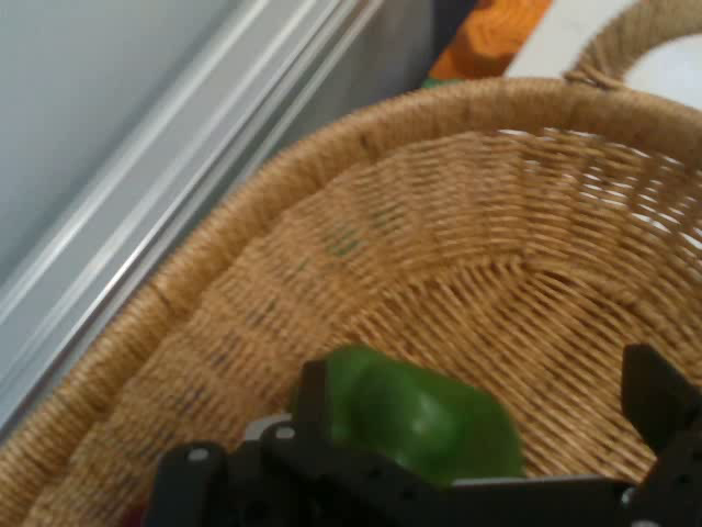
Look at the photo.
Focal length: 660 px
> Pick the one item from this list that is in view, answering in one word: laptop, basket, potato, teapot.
Basket
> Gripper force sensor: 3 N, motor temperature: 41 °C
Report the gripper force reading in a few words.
3 N
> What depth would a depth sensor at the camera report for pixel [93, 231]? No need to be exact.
Estimated at 318 millimetres.
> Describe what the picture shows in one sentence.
A robot's black gripper is over a woven wicker basket with a green bell pepper in it, next to a silvery metal edge.
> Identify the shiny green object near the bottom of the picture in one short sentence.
It is a green bell pepper.
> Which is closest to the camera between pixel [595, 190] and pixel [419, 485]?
That's pixel [419, 485].
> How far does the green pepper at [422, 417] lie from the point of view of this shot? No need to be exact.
Somewhere near 213 millimetres.
